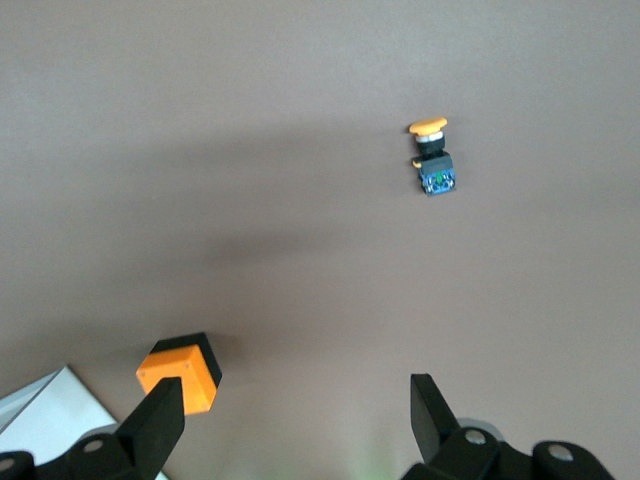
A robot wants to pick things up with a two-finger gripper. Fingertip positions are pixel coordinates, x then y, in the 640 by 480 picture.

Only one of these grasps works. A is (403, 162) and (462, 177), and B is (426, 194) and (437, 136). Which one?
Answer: A

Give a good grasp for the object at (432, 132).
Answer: [[403, 162], [456, 149]]

